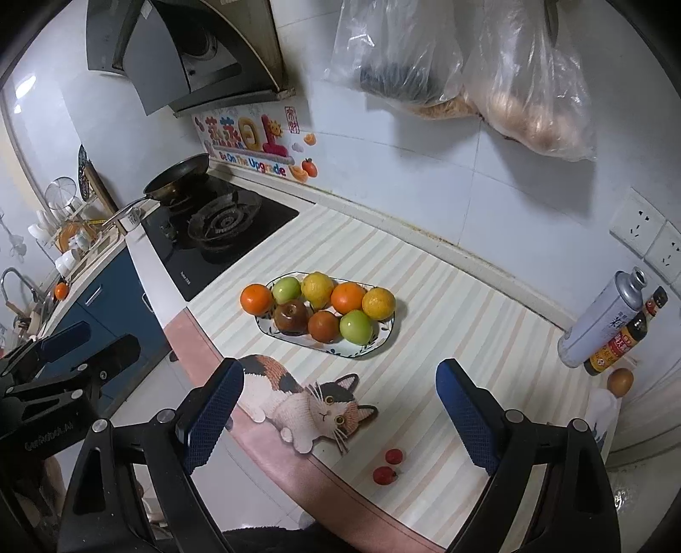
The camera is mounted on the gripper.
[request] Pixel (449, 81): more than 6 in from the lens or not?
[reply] yep
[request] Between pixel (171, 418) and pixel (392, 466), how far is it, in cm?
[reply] ~37.4 cm
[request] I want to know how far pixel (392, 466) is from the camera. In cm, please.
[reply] Roughly 33.1 cm.
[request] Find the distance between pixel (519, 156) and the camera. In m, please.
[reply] 0.298 m from the camera.
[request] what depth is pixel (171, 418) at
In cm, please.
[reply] Depth: 6.9 cm.
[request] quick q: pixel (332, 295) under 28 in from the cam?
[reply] yep
